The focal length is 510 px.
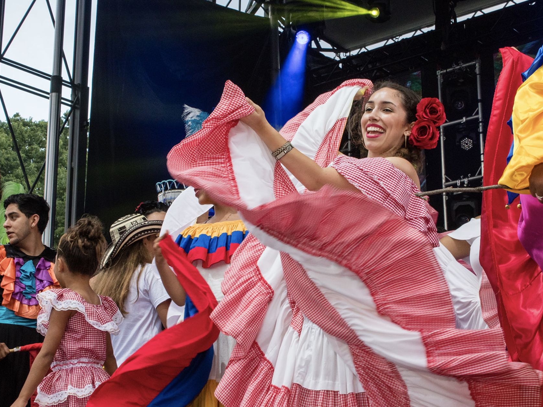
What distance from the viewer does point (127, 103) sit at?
19.1ft

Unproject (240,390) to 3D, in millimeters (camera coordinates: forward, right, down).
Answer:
(1668, -101, 611)

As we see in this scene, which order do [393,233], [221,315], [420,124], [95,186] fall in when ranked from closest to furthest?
[393,233] → [221,315] → [420,124] → [95,186]

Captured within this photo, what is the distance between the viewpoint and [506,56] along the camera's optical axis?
1.59 m

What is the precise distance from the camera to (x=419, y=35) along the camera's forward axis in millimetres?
7061

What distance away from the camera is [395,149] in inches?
83.0

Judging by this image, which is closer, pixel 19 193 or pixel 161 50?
pixel 19 193

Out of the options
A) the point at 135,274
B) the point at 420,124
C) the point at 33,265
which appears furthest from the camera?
the point at 33,265

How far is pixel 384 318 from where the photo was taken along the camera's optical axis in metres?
1.39

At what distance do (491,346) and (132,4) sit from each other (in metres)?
5.80

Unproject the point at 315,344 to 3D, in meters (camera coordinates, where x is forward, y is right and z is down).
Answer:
(1.60, 0.14, 0.44)

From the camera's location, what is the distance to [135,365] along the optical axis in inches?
77.3

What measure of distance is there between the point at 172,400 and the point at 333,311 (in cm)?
96

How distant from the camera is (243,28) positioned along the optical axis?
7.27m

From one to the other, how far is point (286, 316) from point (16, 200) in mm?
2860

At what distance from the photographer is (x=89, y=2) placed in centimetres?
578

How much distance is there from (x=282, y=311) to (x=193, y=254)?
85 centimetres

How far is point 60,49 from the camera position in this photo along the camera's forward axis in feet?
18.1

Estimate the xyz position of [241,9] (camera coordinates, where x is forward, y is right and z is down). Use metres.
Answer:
(7.54, -0.45, -2.86)

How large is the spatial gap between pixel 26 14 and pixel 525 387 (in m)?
5.89

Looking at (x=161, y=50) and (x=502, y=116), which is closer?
(x=502, y=116)

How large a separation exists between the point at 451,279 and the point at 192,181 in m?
1.20

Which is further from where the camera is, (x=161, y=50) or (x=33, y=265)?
(x=161, y=50)
